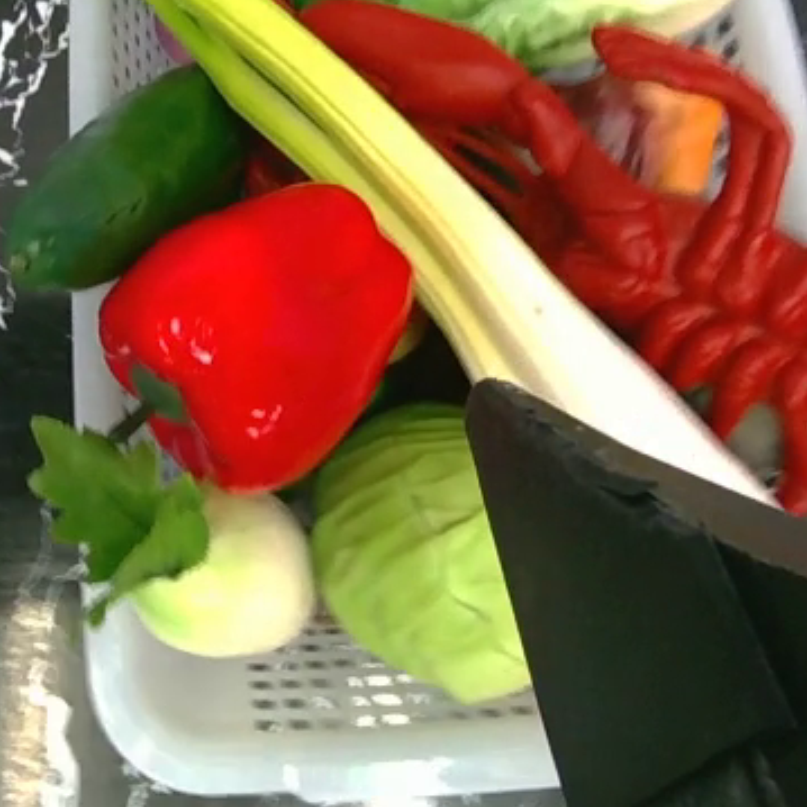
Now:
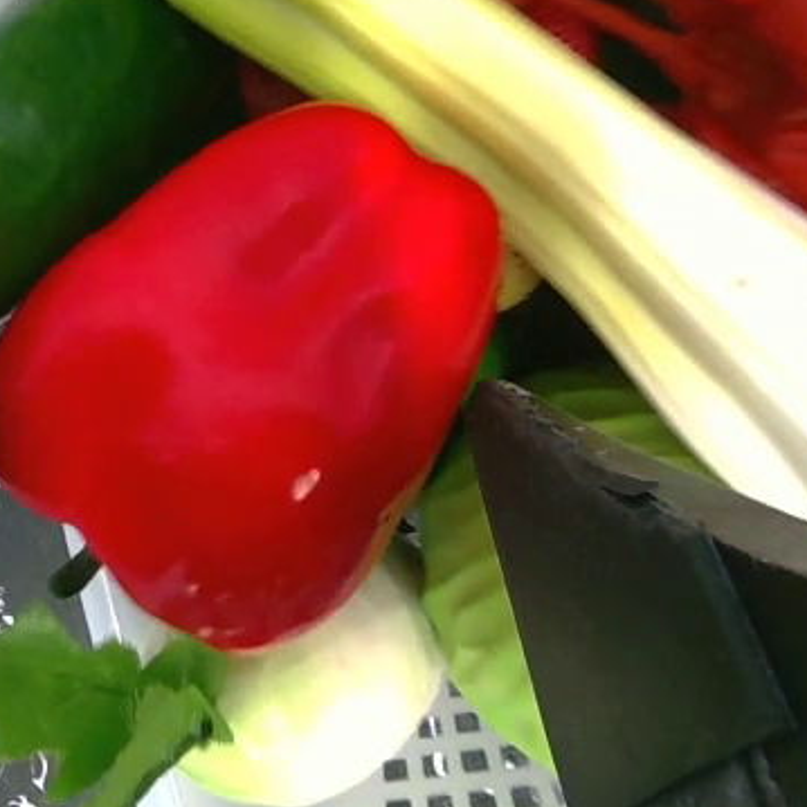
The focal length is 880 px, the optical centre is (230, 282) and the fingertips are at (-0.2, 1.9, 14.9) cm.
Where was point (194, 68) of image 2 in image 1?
[235, 153]
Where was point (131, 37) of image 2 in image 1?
[203, 125]
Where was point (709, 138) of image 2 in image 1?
[536, 251]
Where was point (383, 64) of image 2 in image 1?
[365, 170]
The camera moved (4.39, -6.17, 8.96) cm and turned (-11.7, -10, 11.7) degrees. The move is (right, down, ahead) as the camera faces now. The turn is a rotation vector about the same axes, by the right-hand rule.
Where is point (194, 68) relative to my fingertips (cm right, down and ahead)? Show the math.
Match in image 1: (235, 153)
Lens distortion: small
With the camera's turn undone = (235, 153) rotated by (11.7, 10, -11.7) degrees = (347, -56)
Parallax in x = 347 - 194 = 153 px
Pixels from centre = 347 - 230 = 117 px
Depth = (focal length * move right - pixels from centre * move ahead) / parallax = (880 * 4.39 - 117 * 8.96) / 153 = (3863.2 - 1048.32) / 153 = 2814.88 / 153 = 18.4 cm
Right of the camera = (x - centre x) * depth / focal length = (194 - 230) * 18.4 / 880 = -0.8 cm
Down from the camera = (y - centre y) * depth / focal length = (68 - 282) * 18.4 / 880 = -4.5 cm
Offset = (right, down, depth) - fingertips = (-0.8, -4.5, 18.4) - (-0.2, 1.9, 14.9) = (-0.6, -6.4, 3.5) cm
Is that point where the fingertips would close? no
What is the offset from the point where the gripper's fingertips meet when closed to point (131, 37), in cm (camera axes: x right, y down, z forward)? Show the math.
Match in image 1: (203, 125)
Lens distortion: small
With the camera's turn undone = (203, 125) rotated by (11.7, 10, -11.7) degrees = (307, -78)
Parallax in x = 307 - 131 = 176 px
Pixels from centre = 307 - 230 = 77 px
Depth = (focal length * move right - pixels from centre * move ahead) / parallax = (880 * 4.39 - 77 * 8.96) / 176 = (3863.2 - 689.92) / 176 = 3173.28 / 176 = 18.0 cm
Right of the camera = (x - centre x) * depth / focal length = (131 - 230) * 18.0 / 880 = -2.0 cm
Down from the camera = (y - centre y) * depth / focal length = (37 - 282) * 18.0 / 880 = -5.0 cm
Offset = (right, down, depth) - fingertips = (-2.0, -5.0, 18.0) - (-0.2, 1.9, 14.9) = (-1.8, -6.9, 3.1) cm
Is that point where the fingertips would close? no
